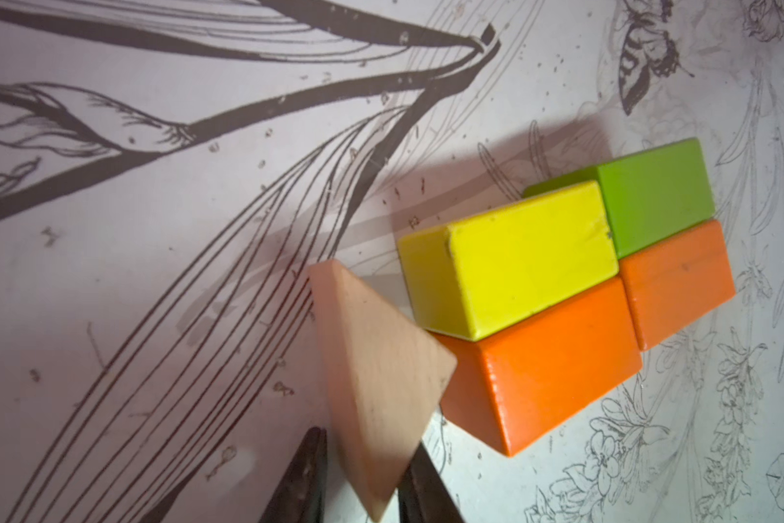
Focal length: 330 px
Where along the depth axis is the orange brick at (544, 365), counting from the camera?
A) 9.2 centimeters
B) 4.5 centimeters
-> A)
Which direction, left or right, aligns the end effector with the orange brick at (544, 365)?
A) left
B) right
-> B)
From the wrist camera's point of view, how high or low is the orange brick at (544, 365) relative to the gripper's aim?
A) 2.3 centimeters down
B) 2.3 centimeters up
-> B)
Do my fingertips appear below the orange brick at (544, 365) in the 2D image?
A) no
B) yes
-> B)
